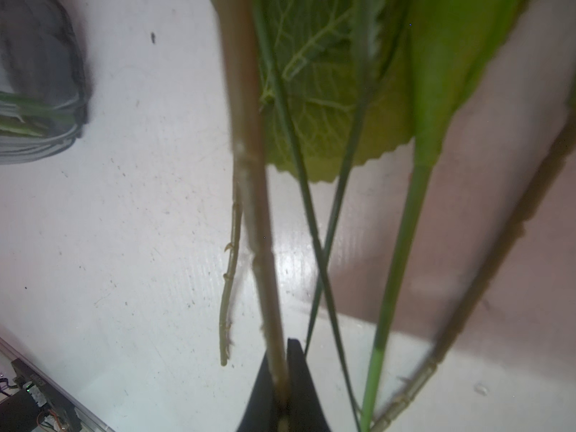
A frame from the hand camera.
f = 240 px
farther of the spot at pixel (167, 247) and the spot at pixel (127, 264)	the spot at pixel (127, 264)
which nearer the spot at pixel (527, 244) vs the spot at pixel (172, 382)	the spot at pixel (527, 244)
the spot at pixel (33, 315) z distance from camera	12.7 in
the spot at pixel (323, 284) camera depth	4.2 in
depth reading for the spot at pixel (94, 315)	9.1 in
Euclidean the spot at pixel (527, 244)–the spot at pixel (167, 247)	6.4 in
